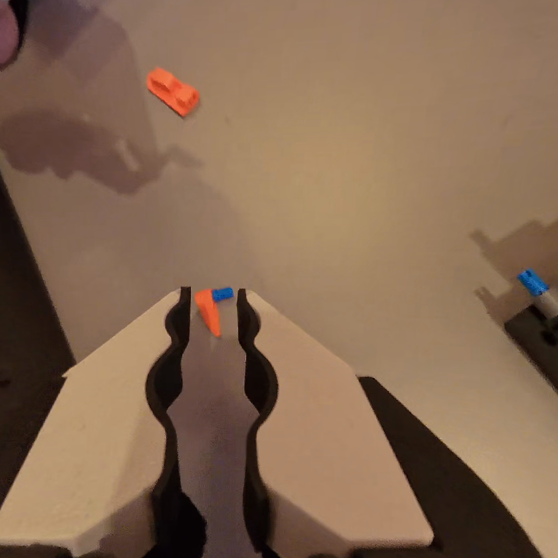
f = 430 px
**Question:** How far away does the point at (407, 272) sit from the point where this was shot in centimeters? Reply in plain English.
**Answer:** It's about 19.6 centimetres away.

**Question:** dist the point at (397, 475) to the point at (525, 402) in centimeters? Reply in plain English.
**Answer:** It comes to 12.2 centimetres.

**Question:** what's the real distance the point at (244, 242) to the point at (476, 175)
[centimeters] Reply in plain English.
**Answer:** Straight line: 10.3 centimetres.

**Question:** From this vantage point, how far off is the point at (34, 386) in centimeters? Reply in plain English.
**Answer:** 17.9 centimetres or so.

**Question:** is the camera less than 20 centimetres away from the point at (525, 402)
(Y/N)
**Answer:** Y

